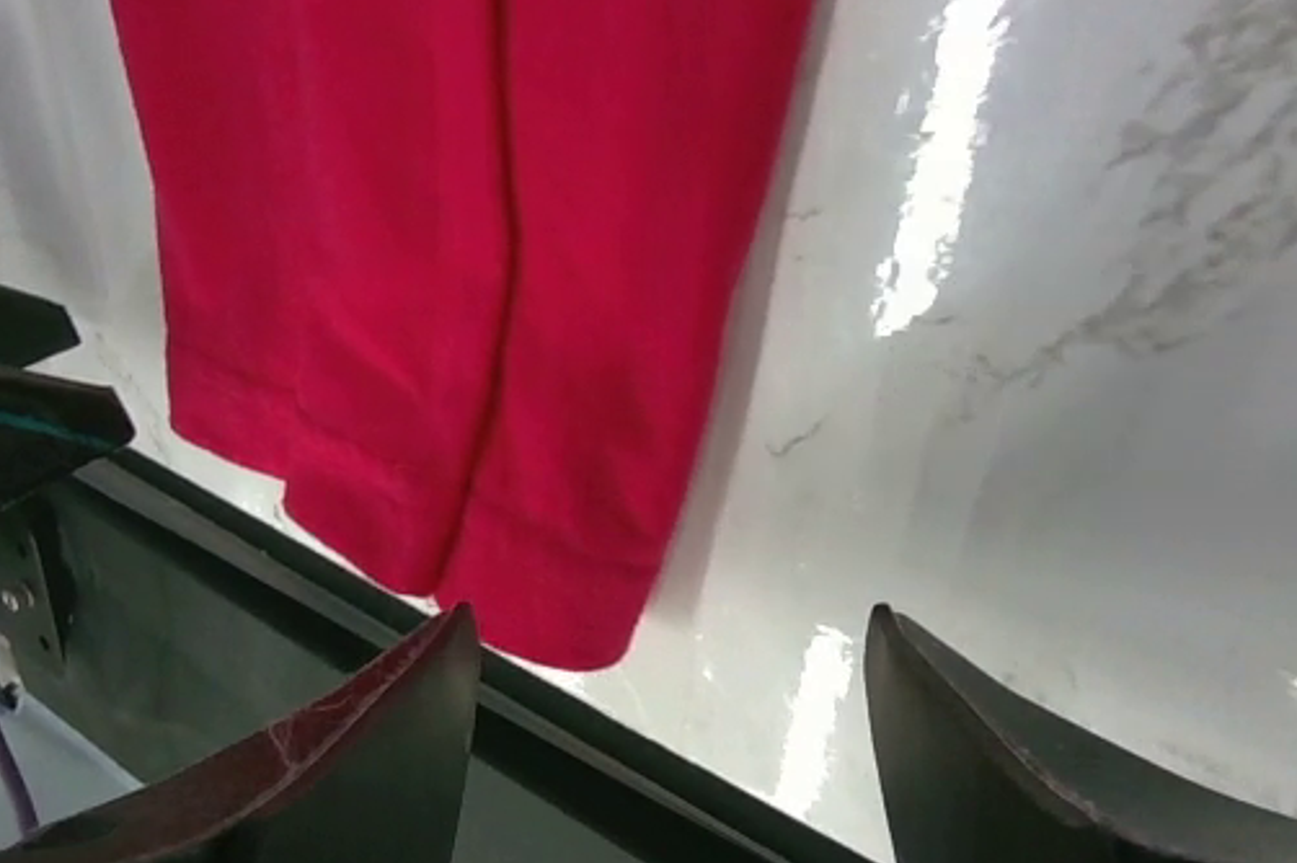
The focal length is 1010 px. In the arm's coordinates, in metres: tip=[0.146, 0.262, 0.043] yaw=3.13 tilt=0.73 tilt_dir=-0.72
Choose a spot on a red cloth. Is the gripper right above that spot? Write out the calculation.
Red cloth: at (461, 114)
Spot straight below the gripper: (780, 547)
Gap right in the picture ≈ -0.059 m
Gap up in the picture ≈ 0.069 m
Picture right, in the arm's axes = (cos(yaw), sin(yaw)) = (cos(3.13), sin(3.13)) = (-1.000, 0.012)
Picture up, in the arm's axes = (-sin(yaw), cos(yaw)) = (-0.012, -1.000)
Move = gap right × picture right + gap up × picture up = -0.059 × (-1.000, 0.012) + 0.069 × (-0.012, -1.000) = (0.058, -0.070) m
Goal = tip + move = (0.146, 0.262) + (0.058, -0.070) = (0.204, 0.192) m
Length of the move = √(0.058² + (-0.070)²) = 0.091 m
Lined up (within 0.02 m)? 0.091 ≥ 0.02, so no
